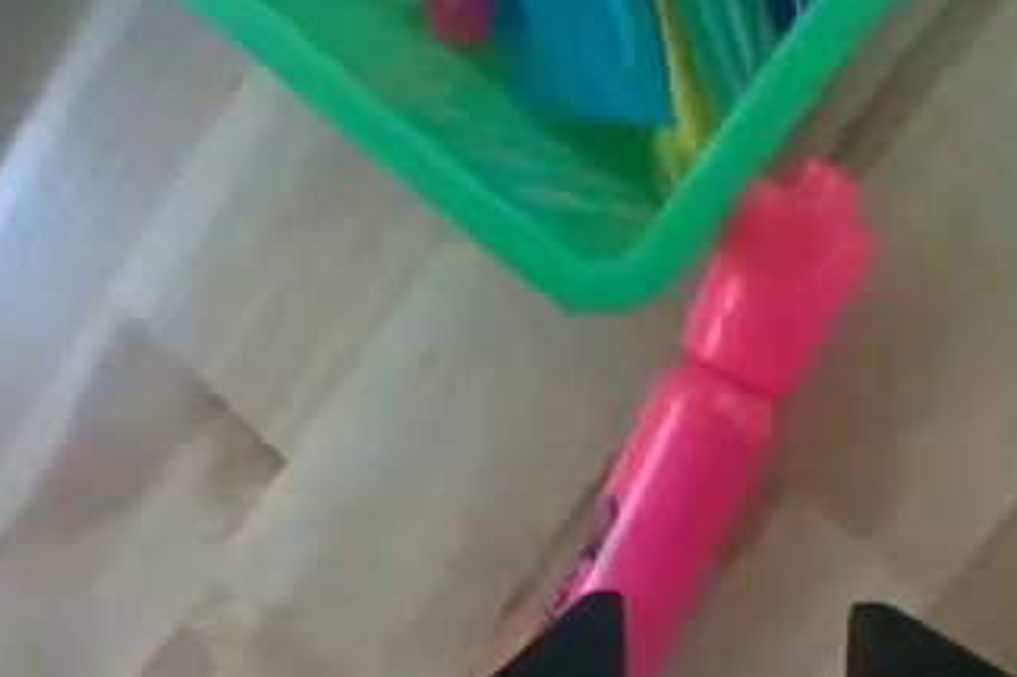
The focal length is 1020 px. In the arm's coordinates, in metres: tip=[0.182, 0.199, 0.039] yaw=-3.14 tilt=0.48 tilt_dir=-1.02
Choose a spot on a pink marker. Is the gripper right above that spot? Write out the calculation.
Pink marker: pixel (719, 417)
Spot straight below the gripper: (784, 619)
Gap right in the picture ≈ -0.006 m
Gap up in the picture ≈ 0.025 m
Picture right, in the arm's axes = (cos(yaw), sin(yaw)) = (cos(-3.14), sin(-3.14)) = (-1.000, -0.002)
Picture up, in the arm's axes = (-sin(yaw), cos(yaw)) = (0.002, -1.000)
Move = gap right * picture right + gap up * picture up = -0.006 * (-1.000, -0.002) + 0.025 * (0.002, -1.000) = (0.006, -0.025) m
New position = tip + move = (0.182, 0.199) + (0.006, -0.025) = (0.188, 0.174) m
Distance to move = sqrt(0.006^2 + (-0.025)^2) = 0.026 m
Lined up (within 0.02 m)? 0.026 >= 0.02, so no
